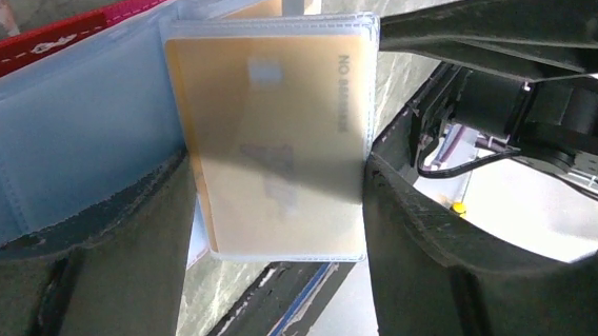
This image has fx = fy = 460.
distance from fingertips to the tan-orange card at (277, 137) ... 0.019 m.
